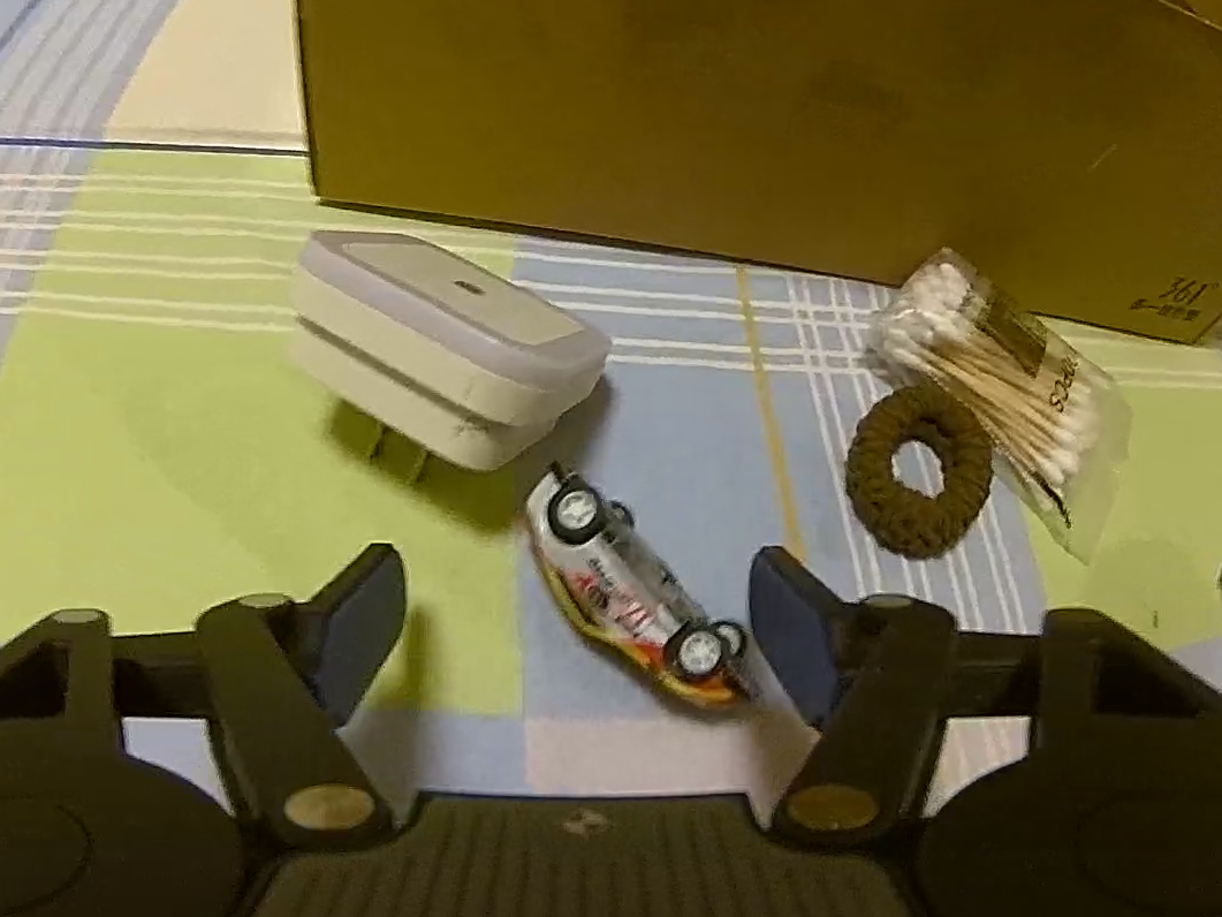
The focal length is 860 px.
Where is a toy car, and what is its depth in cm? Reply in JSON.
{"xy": [635, 601], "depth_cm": 16.7}
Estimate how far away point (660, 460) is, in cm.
21.8
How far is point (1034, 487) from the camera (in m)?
0.224
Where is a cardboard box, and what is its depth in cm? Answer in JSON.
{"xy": [780, 84], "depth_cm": 20.4}
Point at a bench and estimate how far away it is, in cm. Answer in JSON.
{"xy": [31, 430], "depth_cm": 19.0}
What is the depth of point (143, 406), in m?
0.201
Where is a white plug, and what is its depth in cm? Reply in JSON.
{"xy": [445, 350], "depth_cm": 16.2}
